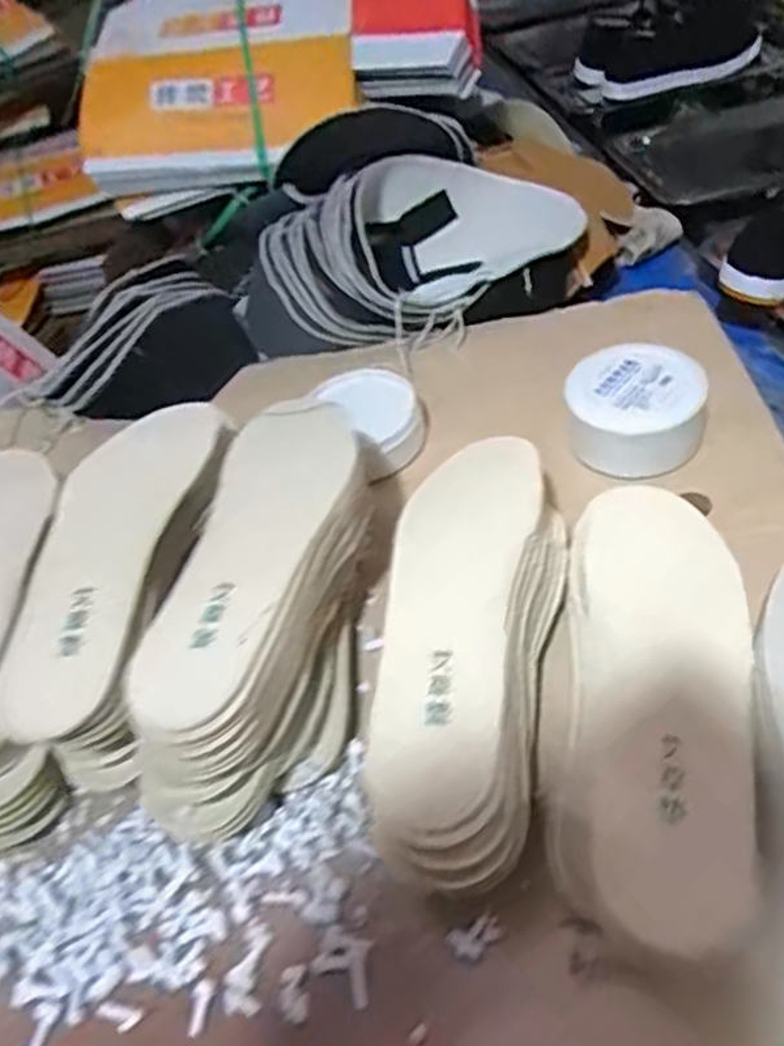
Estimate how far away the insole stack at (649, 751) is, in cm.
40.4
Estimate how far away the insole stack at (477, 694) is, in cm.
43.2
